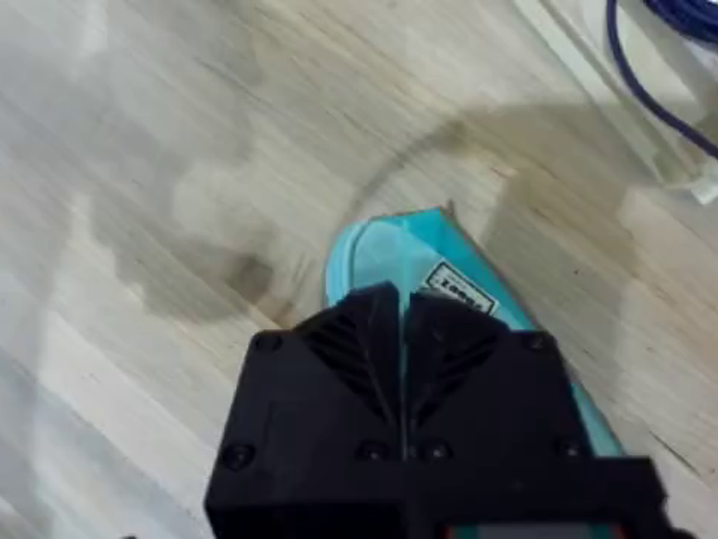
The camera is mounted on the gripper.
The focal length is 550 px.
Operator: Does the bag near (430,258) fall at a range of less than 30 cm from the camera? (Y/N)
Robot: Y
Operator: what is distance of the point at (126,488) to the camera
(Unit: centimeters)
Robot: Maybe 37 cm.
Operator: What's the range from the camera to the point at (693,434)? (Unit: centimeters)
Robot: 27 cm.
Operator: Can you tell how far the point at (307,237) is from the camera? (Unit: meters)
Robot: Its depth is about 0.31 m.
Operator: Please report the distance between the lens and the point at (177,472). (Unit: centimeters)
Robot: Its depth is about 36 cm.
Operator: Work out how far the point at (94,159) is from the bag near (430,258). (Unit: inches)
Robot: My estimate is 9 in.
